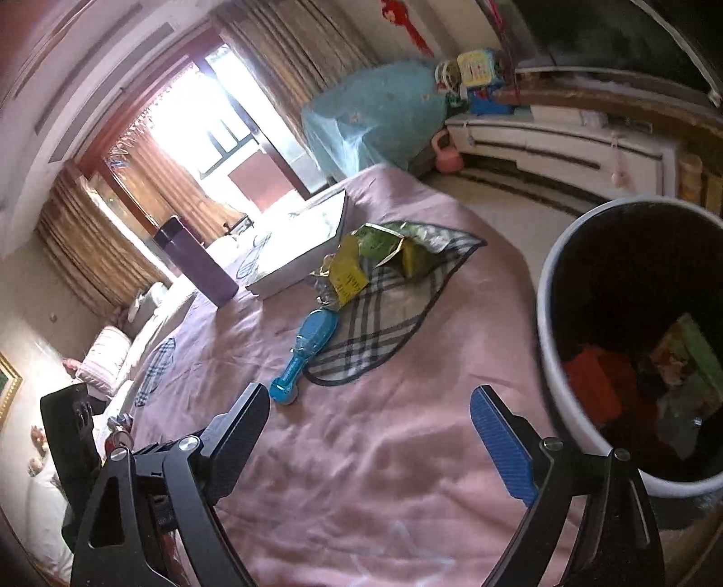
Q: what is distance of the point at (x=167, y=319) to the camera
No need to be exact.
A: Estimated at 1.33 m.
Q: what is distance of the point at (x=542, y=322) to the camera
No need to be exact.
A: Estimated at 0.13 m.
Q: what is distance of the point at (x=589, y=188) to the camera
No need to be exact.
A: Estimated at 0.69 m.
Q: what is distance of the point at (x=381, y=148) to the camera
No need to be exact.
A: Estimated at 1.29 m.
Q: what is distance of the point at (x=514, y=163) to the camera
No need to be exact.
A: Estimated at 1.02 m.
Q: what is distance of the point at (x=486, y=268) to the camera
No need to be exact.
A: Estimated at 0.20 m.
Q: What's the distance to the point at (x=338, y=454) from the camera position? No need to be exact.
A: The depth is 0.17 m.
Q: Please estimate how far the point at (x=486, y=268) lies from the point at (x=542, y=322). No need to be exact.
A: approx 0.08 m
